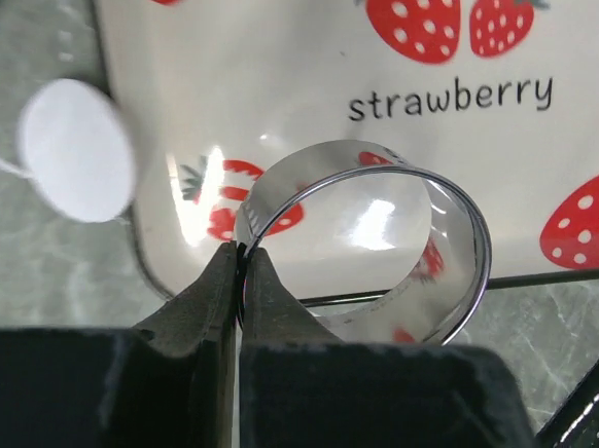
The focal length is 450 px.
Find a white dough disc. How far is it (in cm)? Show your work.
Pixel: (74, 139)
Edge pixels: (44, 86), (110, 219)
Size in the image = sqrt((110 - 44)^2 + (219 - 86)^2) = 148 px
True size ≈ 7.8 cm
Distance = focal length * true size / size in the image = 450 * 7.8 / 148 = 23.7 cm
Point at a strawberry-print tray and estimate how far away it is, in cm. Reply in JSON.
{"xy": [507, 65], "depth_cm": 22.9}
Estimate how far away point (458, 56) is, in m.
0.228
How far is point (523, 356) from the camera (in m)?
0.275
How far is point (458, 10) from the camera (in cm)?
22.3
